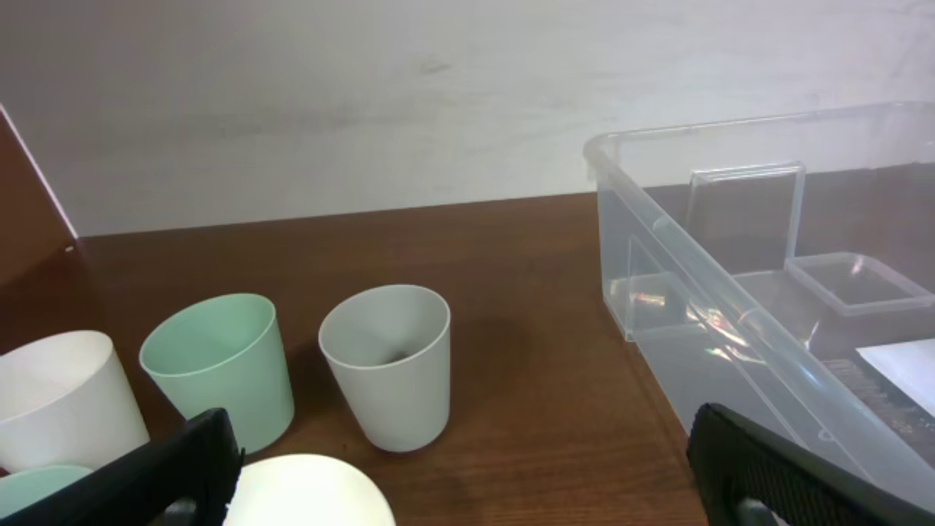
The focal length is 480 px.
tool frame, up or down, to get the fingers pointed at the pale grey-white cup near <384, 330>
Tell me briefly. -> Shift down.
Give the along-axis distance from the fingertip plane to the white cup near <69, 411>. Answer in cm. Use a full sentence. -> Ignoring sideways offset, the white cup near <69, 411> is ahead of the fingertips along the gripper's axis by 11.9 cm.
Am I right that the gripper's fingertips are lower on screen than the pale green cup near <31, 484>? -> No.
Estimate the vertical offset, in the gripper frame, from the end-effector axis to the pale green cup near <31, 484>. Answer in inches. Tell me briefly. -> Go 5.6 in down.
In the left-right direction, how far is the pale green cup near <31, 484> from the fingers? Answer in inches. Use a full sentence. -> The horizontal offset in the image from the tool tip to the pale green cup near <31, 484> is 9.1 in to the left.
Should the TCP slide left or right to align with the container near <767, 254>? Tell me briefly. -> Measured against the claw, the container near <767, 254> lies right.
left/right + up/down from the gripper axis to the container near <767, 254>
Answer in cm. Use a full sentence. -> It's 26.2 cm to the right and 10.3 cm down in the gripper's frame.
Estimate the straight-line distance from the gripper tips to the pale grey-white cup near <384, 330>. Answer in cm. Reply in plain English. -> Straight-line range from the fingertips to the pale grey-white cup near <384, 330>: 23.1 cm.
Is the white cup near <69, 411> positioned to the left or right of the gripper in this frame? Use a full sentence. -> For alignment with the white cup near <69, 411>, the direction of travel is left.
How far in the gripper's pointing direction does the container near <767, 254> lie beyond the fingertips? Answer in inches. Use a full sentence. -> The gripper's remaining advance to be level with the container near <767, 254> is 12.1 in.
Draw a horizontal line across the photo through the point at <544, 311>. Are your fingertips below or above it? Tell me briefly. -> In the photo, the fingertips are below the point at <544, 311>.
